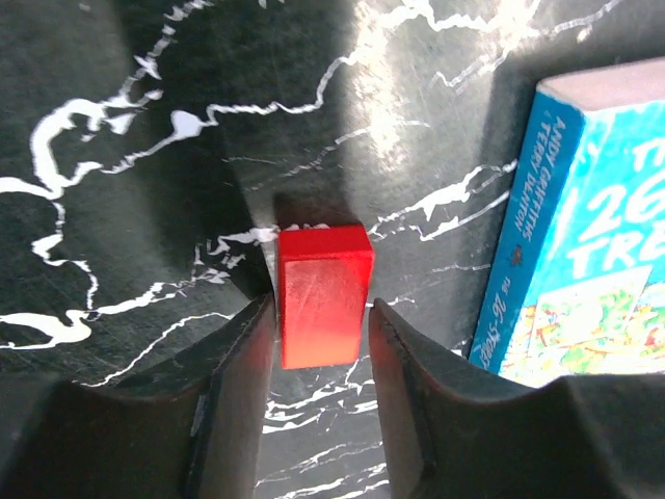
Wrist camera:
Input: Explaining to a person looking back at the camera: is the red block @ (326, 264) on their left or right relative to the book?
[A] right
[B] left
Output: A
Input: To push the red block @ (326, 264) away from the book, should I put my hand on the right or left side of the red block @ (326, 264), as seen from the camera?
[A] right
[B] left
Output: A
